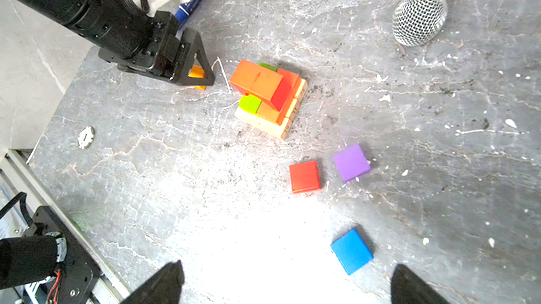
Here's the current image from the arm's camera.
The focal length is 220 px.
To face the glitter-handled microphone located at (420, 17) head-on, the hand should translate 5.3 inches right and 4.0 inches up.
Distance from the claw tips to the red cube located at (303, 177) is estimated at 5.8 inches.
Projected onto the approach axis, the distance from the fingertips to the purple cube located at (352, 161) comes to 5.3 inches.
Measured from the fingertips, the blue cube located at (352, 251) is 5.4 inches away.
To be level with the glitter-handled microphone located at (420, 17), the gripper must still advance 7.1 inches.
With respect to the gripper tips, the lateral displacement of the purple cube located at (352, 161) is 2.8 inches right.
